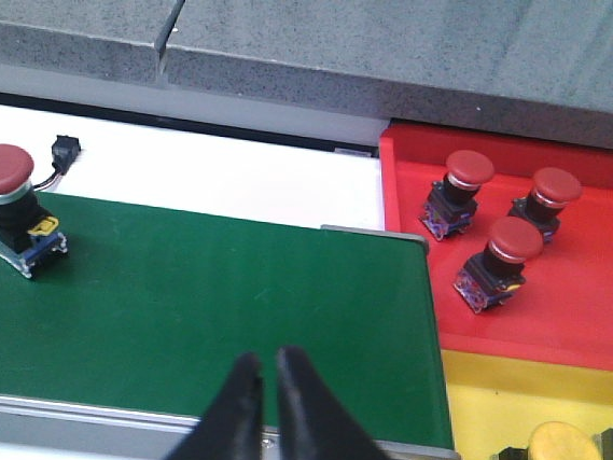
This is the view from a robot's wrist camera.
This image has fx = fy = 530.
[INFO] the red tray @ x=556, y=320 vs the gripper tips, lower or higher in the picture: higher
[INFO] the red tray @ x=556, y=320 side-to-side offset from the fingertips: right: 22.7 centimeters
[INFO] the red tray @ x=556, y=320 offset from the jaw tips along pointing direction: 28.2 centimeters
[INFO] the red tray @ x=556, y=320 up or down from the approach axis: down
